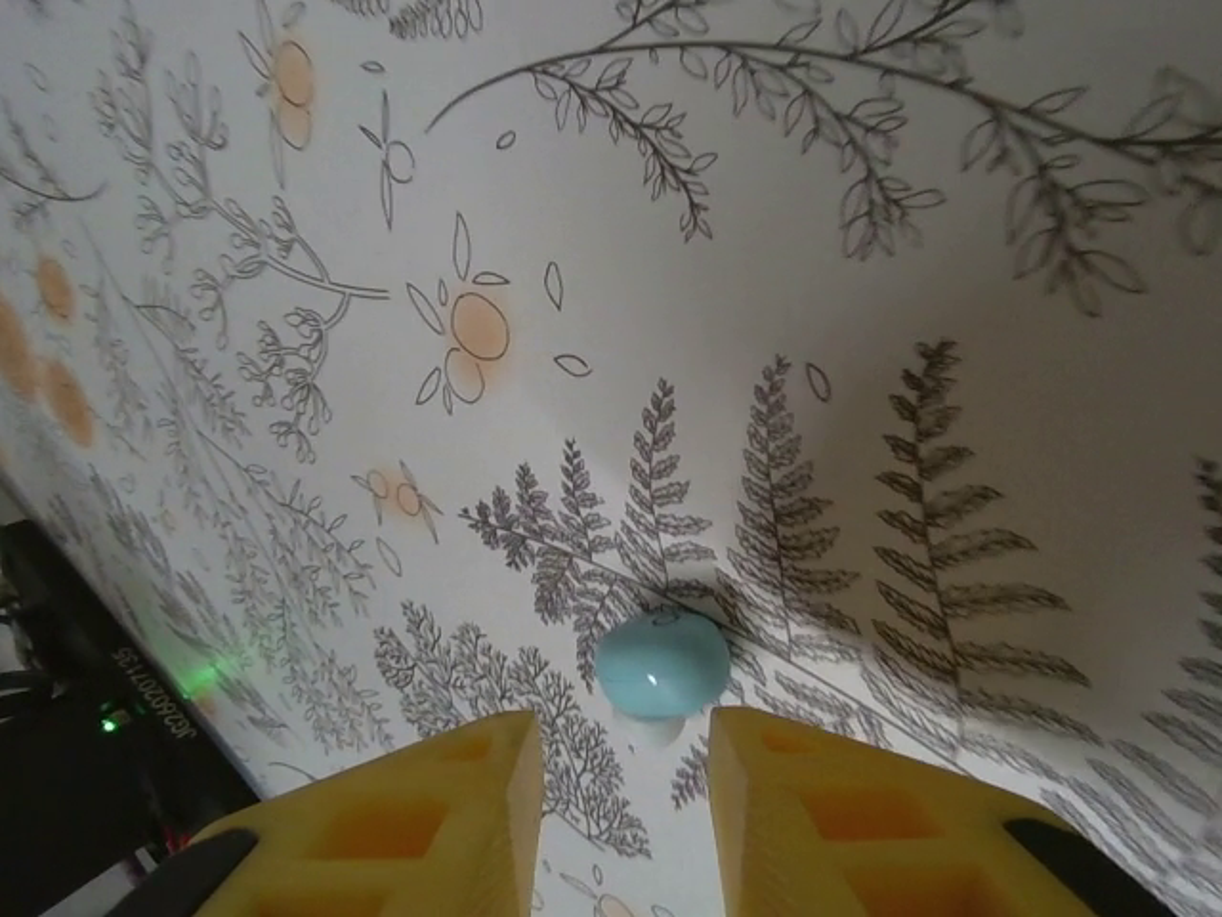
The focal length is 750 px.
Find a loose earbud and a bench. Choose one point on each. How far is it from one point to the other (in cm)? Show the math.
Loose earbud: pixel (661, 663), depth ~ 10.7 cm
Bench: pixel (955, 287), depth ~ 8.2 cm
Difference across the image ~ 5.8 cm
Depth difference = 10.7 - 8.2 = 2.5 cm
Total distance = sqrt(difference across the image**2 + depth difference**2) = sqrt(5.8**2 + 2.5**2) = 6.3 cm
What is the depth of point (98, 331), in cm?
20.7
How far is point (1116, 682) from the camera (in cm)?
8.6
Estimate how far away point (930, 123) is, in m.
0.079
